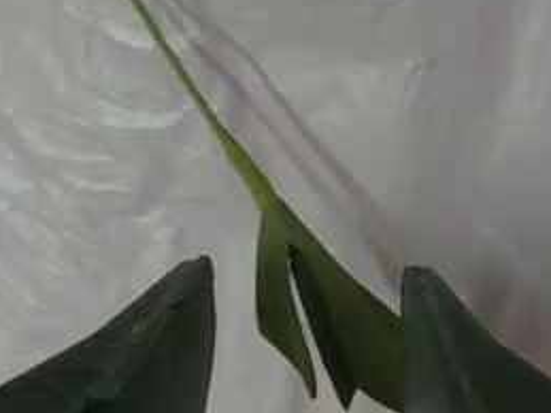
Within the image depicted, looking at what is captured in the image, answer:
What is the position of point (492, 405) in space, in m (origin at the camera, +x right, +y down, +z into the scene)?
(0.021, 0.019, 0.087)

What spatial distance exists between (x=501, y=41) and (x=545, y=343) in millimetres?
59

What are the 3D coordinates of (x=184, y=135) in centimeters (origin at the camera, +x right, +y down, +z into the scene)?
(-1.7, -1.4, 18.0)

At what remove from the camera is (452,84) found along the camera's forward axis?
6.21 inches

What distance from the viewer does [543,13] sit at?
14.9cm

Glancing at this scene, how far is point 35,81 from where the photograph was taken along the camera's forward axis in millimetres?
188

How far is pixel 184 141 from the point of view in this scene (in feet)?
0.593

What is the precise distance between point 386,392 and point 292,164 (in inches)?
1.98

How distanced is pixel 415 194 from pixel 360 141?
0.046 feet

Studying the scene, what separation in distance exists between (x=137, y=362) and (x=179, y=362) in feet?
0.056

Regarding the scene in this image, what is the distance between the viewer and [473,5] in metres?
0.152

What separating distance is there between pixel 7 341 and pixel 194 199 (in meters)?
0.067

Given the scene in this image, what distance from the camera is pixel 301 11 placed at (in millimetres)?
161

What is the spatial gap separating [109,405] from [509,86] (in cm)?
9.4

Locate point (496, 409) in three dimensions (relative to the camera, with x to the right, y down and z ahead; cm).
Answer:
(2.1, 1.9, 8.7)

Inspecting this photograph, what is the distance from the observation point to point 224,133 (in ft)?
0.580

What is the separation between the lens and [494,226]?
166 mm

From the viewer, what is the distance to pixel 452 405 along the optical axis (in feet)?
0.290
